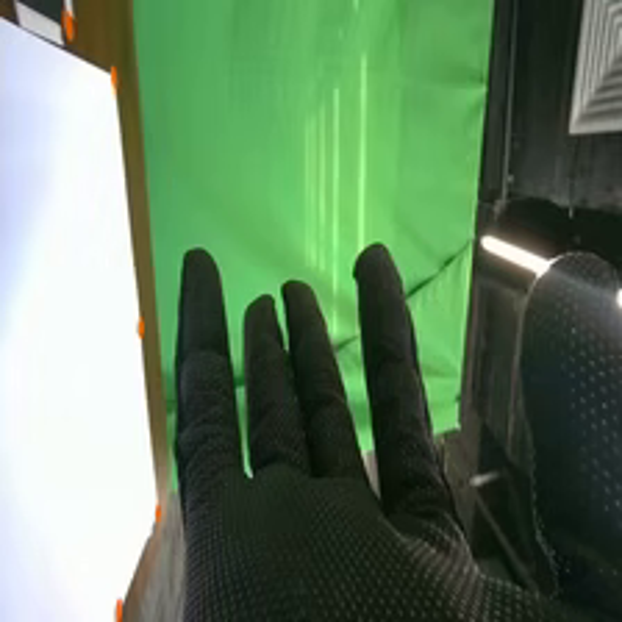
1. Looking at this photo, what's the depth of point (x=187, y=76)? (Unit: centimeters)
The depth is 113.3 cm.
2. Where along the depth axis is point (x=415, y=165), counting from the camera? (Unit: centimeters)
128.7 cm or so.
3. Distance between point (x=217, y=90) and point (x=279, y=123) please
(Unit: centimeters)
~23.2 cm
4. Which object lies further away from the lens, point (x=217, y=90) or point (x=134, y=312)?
The farther one is point (x=217, y=90).
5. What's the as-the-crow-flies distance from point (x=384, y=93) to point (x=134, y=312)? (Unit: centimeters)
It comes to 110.6 cm.
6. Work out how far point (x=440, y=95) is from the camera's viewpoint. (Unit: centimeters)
Estimated at 127.1 cm.
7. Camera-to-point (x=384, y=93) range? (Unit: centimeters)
Depth: 123.2 cm.
